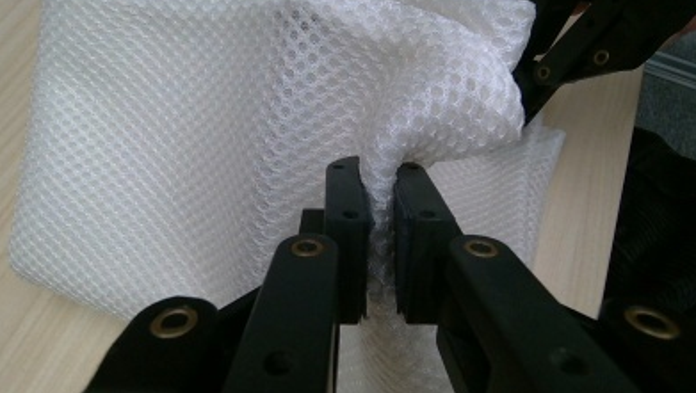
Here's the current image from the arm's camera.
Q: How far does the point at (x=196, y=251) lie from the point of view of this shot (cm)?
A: That's 14.5 centimeters.
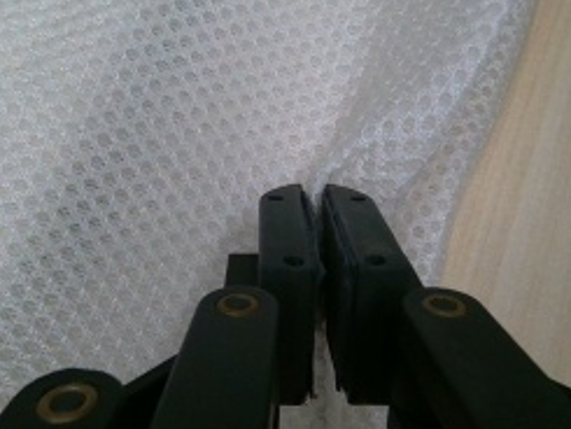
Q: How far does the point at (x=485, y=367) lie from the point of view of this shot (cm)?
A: That's 5.7 centimeters.
